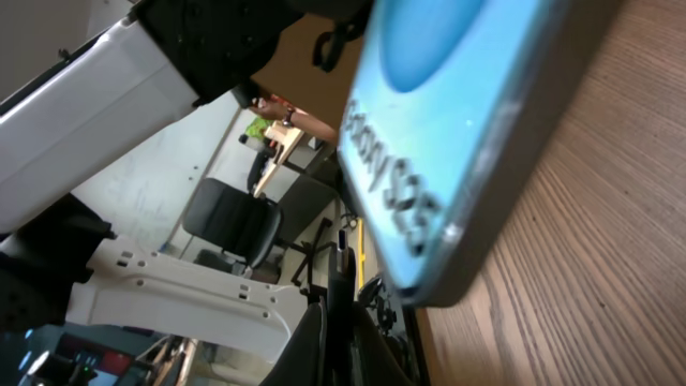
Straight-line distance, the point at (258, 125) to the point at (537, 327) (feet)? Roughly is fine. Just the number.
8

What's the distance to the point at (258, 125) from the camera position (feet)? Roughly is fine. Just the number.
8

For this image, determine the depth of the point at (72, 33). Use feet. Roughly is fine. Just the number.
8

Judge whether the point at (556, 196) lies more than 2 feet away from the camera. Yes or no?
no

